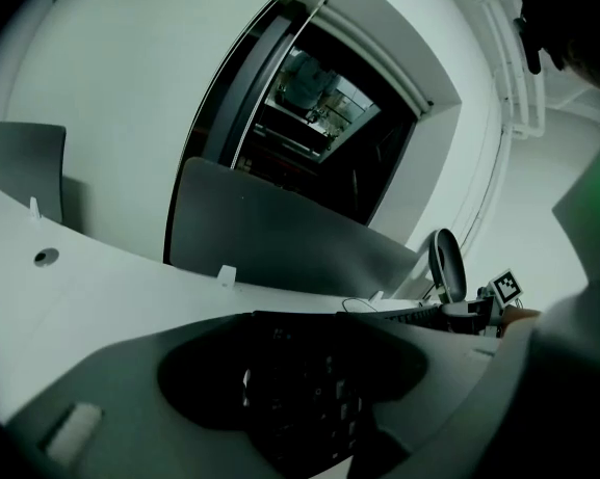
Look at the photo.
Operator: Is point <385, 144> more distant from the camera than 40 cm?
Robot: Yes.
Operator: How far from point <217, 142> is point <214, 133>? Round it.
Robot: Around 3 cm.
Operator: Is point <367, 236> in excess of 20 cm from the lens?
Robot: Yes.
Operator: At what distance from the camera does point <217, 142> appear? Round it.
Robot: Around 43 cm.
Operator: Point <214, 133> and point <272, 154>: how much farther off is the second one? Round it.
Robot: Around 72 cm.
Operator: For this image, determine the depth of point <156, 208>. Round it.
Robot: Around 38 cm.
